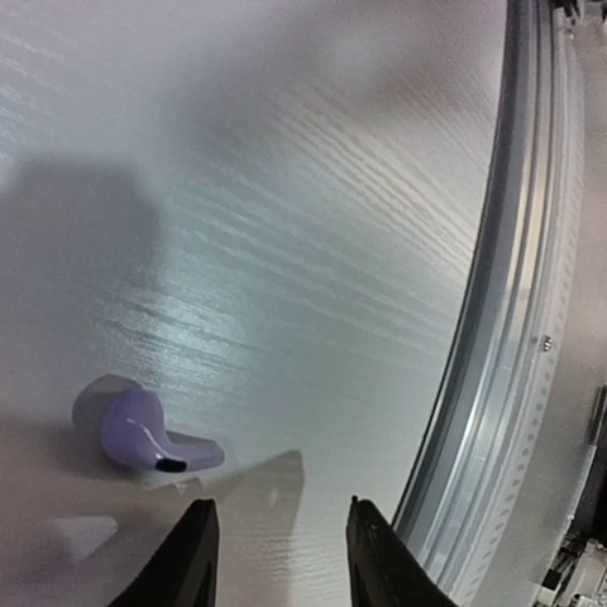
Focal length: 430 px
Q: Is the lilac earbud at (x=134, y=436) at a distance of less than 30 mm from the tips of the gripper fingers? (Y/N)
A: N
